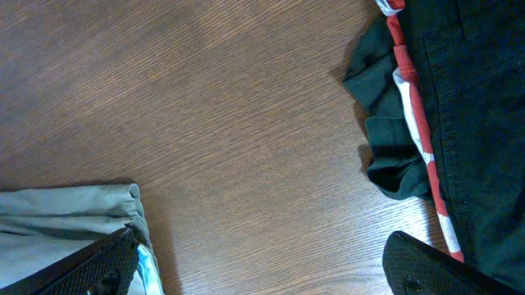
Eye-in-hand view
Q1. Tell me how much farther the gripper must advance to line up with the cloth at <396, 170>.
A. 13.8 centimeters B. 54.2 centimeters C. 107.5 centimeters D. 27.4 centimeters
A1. A. 13.8 centimeters

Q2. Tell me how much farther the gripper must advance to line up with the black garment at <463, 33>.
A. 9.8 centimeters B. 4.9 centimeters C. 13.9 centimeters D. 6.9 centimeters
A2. C. 13.9 centimeters

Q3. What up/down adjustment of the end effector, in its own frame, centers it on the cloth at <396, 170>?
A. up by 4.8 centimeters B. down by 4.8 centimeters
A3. B. down by 4.8 centimeters

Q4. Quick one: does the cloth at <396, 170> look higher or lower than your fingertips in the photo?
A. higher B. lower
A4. A. higher

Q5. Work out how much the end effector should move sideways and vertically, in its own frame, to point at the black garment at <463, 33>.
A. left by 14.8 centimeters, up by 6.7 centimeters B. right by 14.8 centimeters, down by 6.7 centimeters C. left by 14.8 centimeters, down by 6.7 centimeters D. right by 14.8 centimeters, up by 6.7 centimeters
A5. D. right by 14.8 centimeters, up by 6.7 centimeters

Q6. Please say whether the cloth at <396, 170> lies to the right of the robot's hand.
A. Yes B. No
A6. A. Yes

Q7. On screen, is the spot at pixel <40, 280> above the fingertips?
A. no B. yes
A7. A. no

